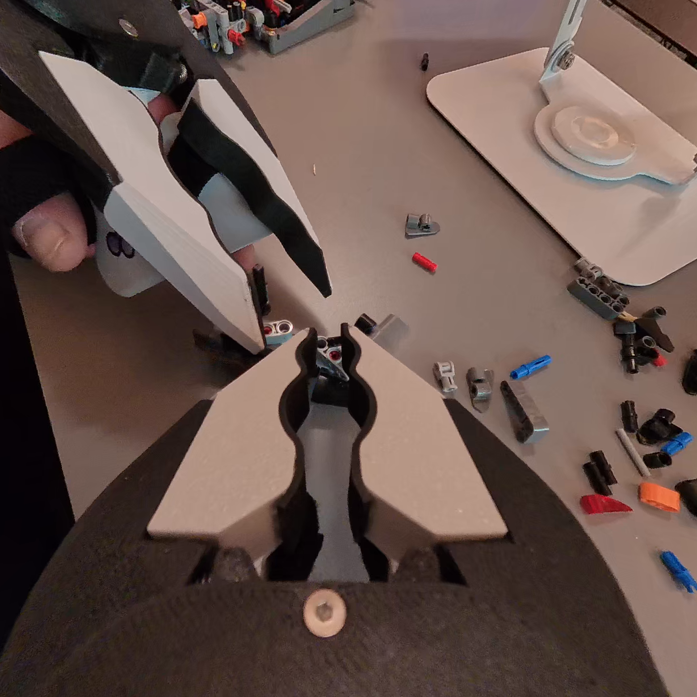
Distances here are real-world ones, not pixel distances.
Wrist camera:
[INFO] distance from point 306,465 to point 147,239: 111 millimeters
[INFO] camera range to point 224,14: 267 millimeters
[INFO] point 570,215 camera range: 255 millimeters
[INFO] camera depth of point 306,465: 162 millimeters
[INFO] sensor-to-point 147,239 distance: 109 millimeters
